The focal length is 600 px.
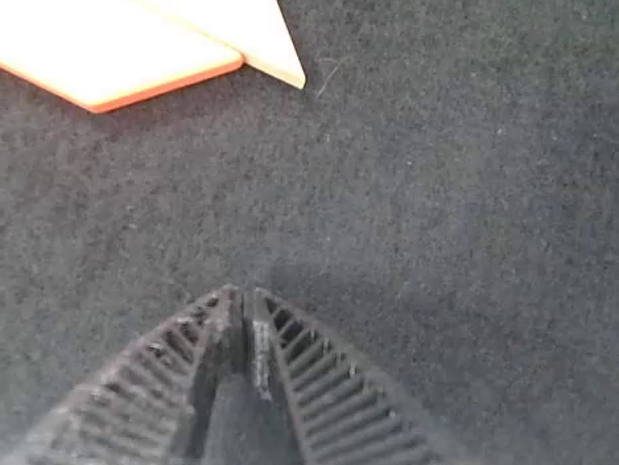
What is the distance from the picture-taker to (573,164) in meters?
0.143

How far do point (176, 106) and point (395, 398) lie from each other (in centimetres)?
7.6

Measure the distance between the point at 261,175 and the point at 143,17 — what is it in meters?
0.042

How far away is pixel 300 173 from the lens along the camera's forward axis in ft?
0.441

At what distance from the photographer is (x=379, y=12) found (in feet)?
0.452

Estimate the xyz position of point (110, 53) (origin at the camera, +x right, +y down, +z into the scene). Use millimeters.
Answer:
(-42, -38, 124)

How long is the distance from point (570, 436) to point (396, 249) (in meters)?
0.058

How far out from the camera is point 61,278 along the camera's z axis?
0.128m

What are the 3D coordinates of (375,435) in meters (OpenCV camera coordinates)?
(0.010, 0.032, 0.096)

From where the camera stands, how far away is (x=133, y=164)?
129 mm

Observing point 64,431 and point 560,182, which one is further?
point 560,182

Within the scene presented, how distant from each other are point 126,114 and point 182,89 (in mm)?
14

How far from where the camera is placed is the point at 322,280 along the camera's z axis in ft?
0.443

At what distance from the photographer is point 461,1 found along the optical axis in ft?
0.460

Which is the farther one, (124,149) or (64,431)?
(124,149)

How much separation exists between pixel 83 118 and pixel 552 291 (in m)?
0.112

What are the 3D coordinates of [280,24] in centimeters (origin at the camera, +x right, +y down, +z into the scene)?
(-0.6, -4.6, 13.0)

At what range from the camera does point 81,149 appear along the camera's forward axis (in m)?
0.128

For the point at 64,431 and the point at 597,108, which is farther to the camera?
the point at 597,108

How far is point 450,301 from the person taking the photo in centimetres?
13.9

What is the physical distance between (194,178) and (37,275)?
39 mm
